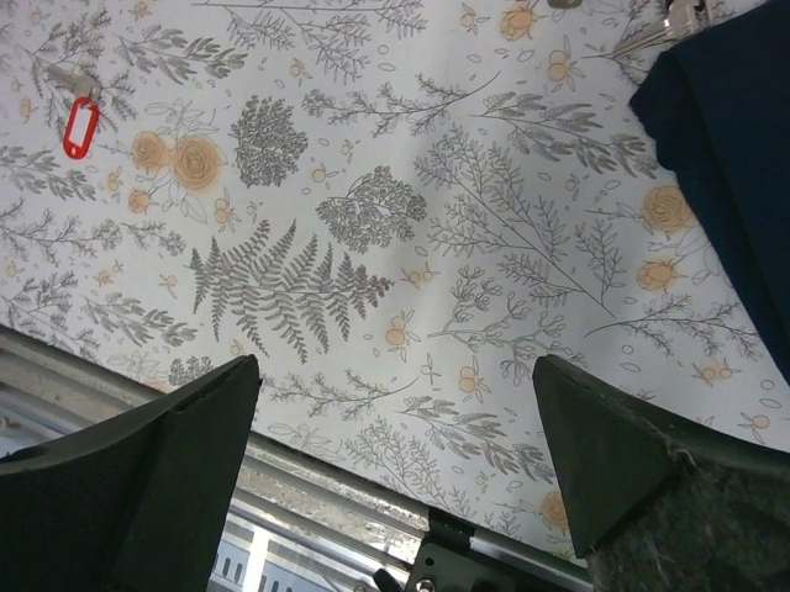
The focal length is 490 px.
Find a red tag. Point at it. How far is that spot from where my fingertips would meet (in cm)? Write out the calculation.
Where the fingertips would meet: pixel (397, 361), depth ≈ 14.9 cm
Red tag: pixel (83, 120), depth ≈ 36.9 cm
Forward = object depth - fingertip depth = 36.9 - 14.9 = 22.0 cm
Right of the fingertips ≈ -24.3 cm
Down from the fingertips ≈ -15.9 cm
Total distance = √(forward² + right² + down²) = √(22.0² + (-24.3)² + (-15.9)²) = 36.4 cm
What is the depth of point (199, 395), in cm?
10.6
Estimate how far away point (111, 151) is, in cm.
36.7
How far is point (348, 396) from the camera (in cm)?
34.6
